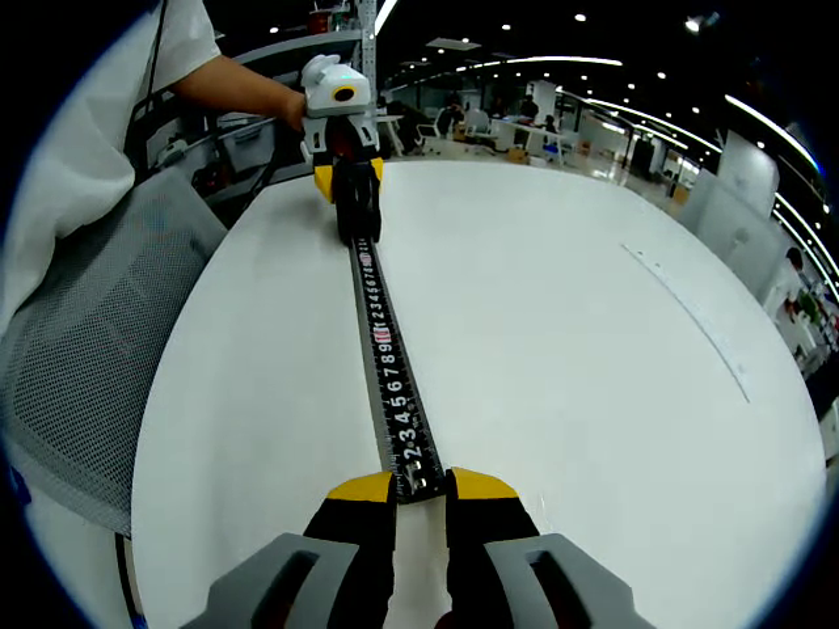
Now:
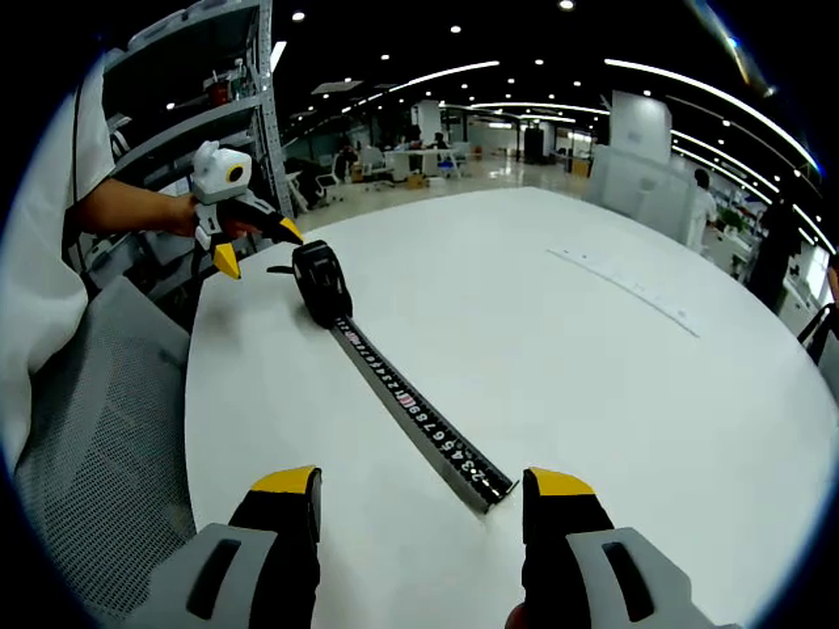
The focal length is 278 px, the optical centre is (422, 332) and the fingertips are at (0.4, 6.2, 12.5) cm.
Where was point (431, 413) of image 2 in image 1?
[401, 358]
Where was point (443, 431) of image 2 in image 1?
[402, 383]
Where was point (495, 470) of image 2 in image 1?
[434, 454]
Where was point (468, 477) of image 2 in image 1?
[399, 450]
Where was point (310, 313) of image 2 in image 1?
[338, 229]
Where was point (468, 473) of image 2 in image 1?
[402, 445]
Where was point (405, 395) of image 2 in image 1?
[385, 329]
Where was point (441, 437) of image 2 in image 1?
[396, 388]
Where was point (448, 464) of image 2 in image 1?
[385, 425]
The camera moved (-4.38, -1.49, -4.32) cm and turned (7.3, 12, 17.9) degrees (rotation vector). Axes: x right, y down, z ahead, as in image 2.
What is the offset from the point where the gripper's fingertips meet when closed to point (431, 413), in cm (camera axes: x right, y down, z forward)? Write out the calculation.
In image 1: (401, 358)
Lens distortion: small
Without the rotation = (401, 358) rotated by (-7.3, -12, -17.9) degrees = (356, 410)
Disparity in x = 356 − 431 = -75 px
Pixels from centre = 356 − 422 = -66 px
Depth = (focal length × move right − pixels from centre × move ahead) ÷ disparity = (278 × (-4.38) − (-66) × (-4.32)) ÷ (-75) = (-1217.64 − 285.12) ÷ (-75) = -1502.76 ÷ (-75) = 20.0 cm
Right of the camera ≈ 0.7 cm
Down from the camera ≈ 6.0 cm
From the fingertips = (right, down, depth) − fingertips = (0.7, 6.0, 20.0) − (0.4, 6.2, 12.5) = (0.3, -0.2, 7.5) cm
Would the fingertips close on that exact spot? no
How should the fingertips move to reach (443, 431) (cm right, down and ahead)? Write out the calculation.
In image 1: (402, 383)
Lens distortion: small
Without the rotation = (402, 383) rotated by (-7.3, -12, -17.9) degrees = (365, 436)
Disparity in x = 365 − 443 = -78 px
Pixels from centre = 365 − 422 = -57 px
Depth = (focal length × move right − pixels from centre × move ahead) ÷ disparity = (278 × (-4.38) − (-57) × (-4.32)) ÷ (-78) = (-1217.64 − 246.24) ÷ (-78) = -1463.88 ÷ (-78) = 18.8 cm
Right of the camera ≈ 1.5 cm
Down from the camera ≈ 7.1 cm
From the fingertips = (right, down, depth) − fingertips = (1.5, 7.1, 18.8) − (0.4, 6.2, 12.5) = (1.1, 0.9, 6.3) cm
Would the fingertips close on that exact spot? no
